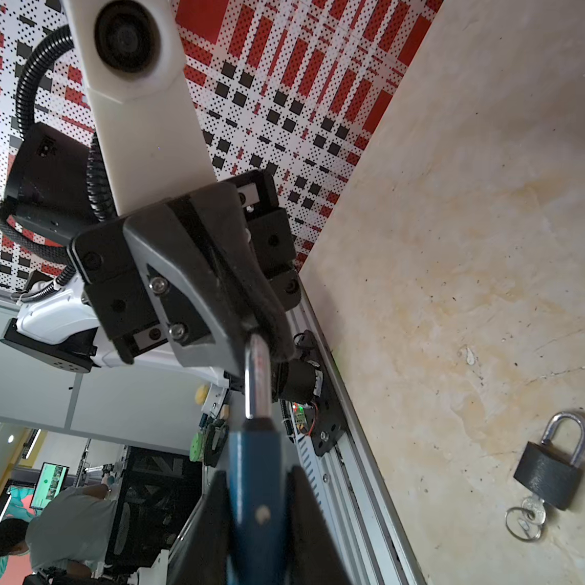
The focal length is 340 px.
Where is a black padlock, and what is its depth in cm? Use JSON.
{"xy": [547, 475], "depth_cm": 23.4}
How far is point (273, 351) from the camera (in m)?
0.097
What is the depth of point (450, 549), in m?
0.290
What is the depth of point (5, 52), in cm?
55.2
